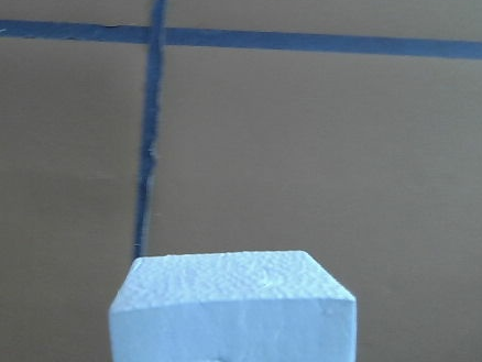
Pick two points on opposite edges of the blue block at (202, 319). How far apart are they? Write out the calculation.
Real size ~ 4.3 cm
Endpoints: (110, 319), (355, 319)
Size in pixels = 355 - 110 = 245 px
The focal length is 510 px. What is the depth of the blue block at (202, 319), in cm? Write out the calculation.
Distance = focal length * real size / size in pixels = 510 * 4.3 / 245 = 9.0 cm
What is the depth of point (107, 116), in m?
0.290
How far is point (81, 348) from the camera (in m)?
0.290
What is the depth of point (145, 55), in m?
0.290
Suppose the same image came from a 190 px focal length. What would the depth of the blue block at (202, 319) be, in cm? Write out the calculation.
Distance = focal length * real size / size in pixels = 190 * 4.3 / 245 = 3.3 cm
